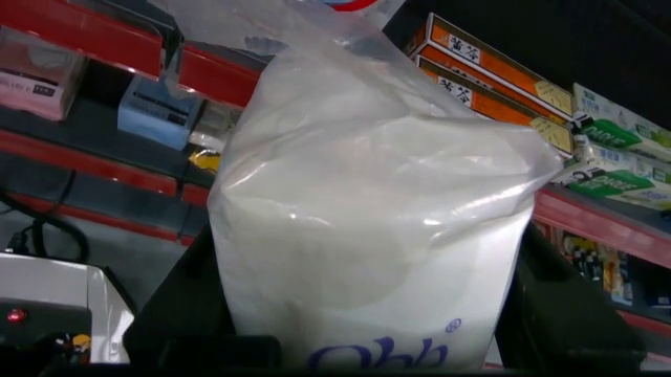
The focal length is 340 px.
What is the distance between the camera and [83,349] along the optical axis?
0.799 m

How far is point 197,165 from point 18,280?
51.6 centimetres

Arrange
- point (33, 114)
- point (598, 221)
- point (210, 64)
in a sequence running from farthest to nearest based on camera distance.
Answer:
point (33, 114) > point (598, 221) > point (210, 64)

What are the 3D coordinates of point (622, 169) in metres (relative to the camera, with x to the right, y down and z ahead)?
(0.294, -0.018, 0.349)

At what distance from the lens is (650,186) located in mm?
379

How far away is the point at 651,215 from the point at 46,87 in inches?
35.15

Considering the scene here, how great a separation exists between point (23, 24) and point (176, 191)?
1.425ft

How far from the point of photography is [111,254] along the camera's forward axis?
0.986 meters

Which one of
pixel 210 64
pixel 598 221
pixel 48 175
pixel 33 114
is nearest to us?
pixel 210 64

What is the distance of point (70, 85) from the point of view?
1.901ft

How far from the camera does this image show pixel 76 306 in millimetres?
792

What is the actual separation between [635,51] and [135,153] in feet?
2.673

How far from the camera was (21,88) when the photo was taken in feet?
1.794

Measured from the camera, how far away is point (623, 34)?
48.4 centimetres

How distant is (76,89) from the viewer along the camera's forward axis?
593 mm

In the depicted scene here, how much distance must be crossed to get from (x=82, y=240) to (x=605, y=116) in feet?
3.851

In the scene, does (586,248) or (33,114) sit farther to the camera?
(586,248)

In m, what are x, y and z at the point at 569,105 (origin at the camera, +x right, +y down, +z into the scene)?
(0.251, -0.087, 0.364)

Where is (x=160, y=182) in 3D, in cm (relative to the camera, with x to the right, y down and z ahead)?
(-32.1, -0.8, 63.6)

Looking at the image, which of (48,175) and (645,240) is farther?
(48,175)

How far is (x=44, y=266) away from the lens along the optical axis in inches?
31.18

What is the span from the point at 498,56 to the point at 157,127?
55.2 centimetres

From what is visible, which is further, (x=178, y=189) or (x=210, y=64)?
(x=178, y=189)
